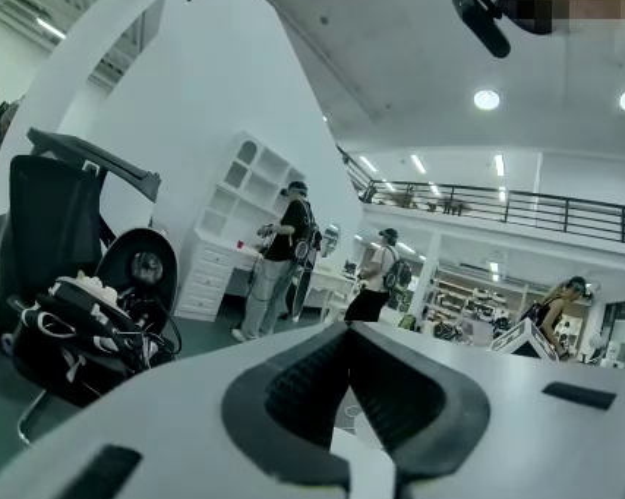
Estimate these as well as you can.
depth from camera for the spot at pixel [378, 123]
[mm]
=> 5616 mm
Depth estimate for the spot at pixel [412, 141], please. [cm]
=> 533.0 cm
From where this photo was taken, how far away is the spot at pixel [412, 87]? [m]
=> 4.107 m
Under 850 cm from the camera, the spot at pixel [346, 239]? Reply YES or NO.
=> YES
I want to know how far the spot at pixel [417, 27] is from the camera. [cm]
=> 269.8 cm
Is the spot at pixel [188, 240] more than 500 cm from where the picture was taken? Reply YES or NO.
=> NO
